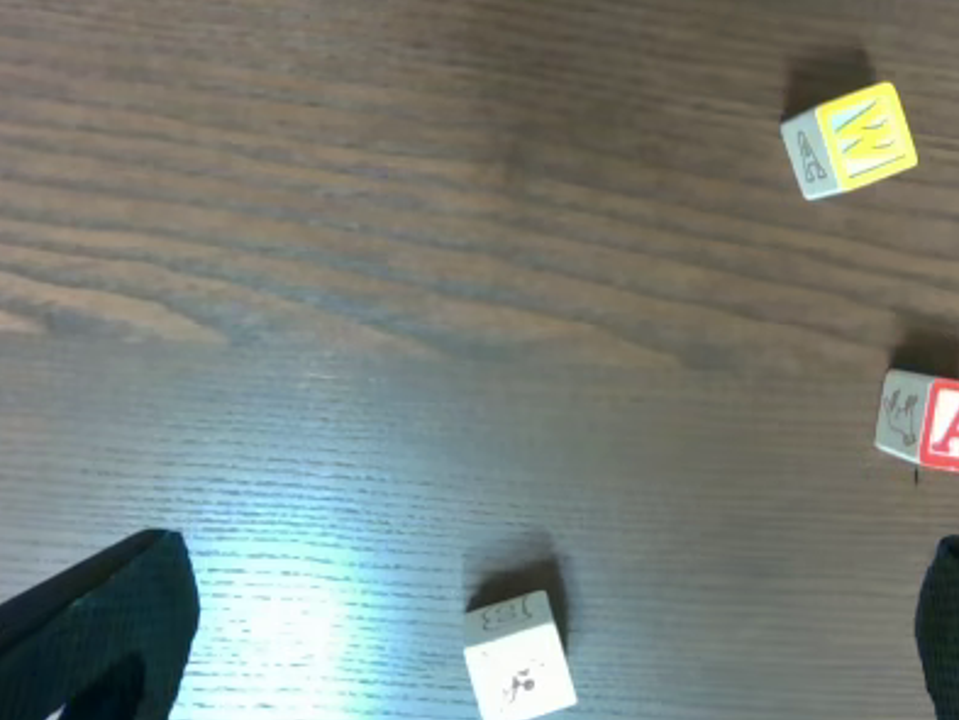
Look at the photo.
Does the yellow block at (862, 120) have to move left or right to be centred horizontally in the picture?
left
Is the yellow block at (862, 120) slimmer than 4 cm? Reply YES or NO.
YES
